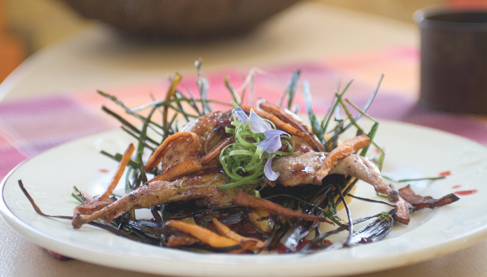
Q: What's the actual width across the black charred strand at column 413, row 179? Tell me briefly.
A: Somewhere near 2 mm.
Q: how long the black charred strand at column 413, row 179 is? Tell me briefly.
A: 38 mm end to end.
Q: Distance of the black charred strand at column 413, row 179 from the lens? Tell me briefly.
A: The depth is 495 mm.
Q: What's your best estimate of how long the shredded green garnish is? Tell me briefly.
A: It measures roughly 42 mm.
